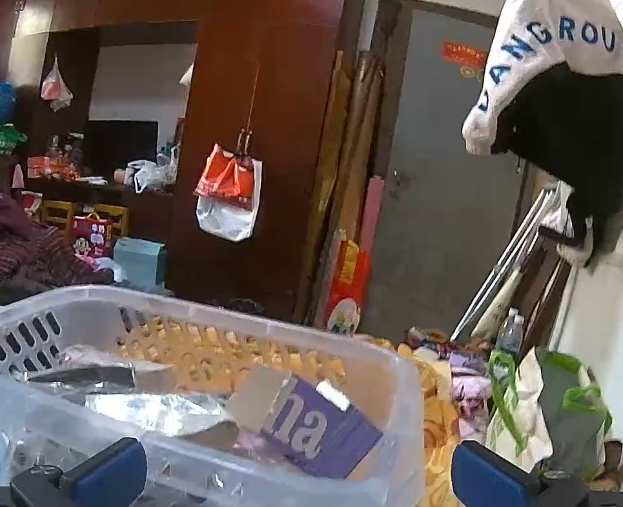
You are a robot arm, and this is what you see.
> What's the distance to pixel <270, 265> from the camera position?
8.3 ft
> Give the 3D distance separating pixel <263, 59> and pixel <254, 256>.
3.5 ft
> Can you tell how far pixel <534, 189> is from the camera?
8.3 ft
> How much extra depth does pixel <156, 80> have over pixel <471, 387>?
6.4 ft
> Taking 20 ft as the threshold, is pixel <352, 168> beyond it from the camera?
No
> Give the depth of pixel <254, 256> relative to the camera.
8.3 ft
